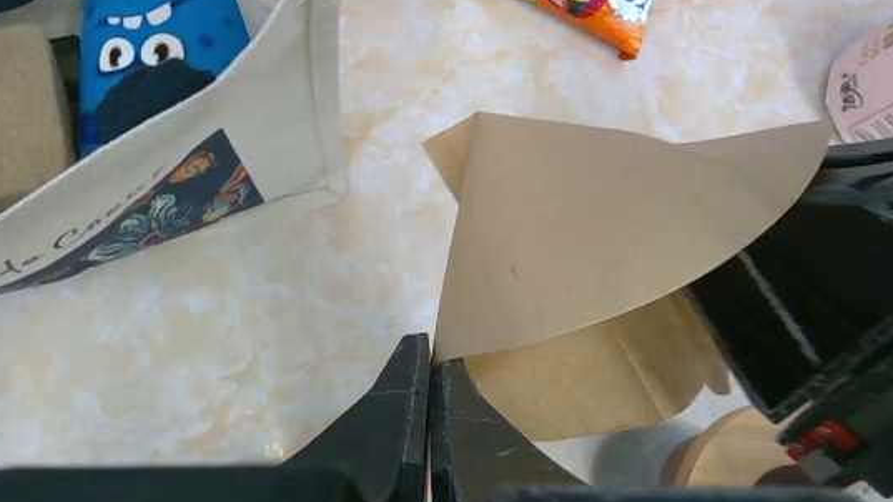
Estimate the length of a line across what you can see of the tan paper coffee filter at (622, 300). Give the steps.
True size ≈ 8.6 cm
Opposite edges: (619, 430), (628, 133)
Size in pixels = √((628 - 619)² + (430 - 133)²) = 297 px
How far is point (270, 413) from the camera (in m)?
0.41
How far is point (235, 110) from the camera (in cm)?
28.2
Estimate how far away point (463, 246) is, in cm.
16.3
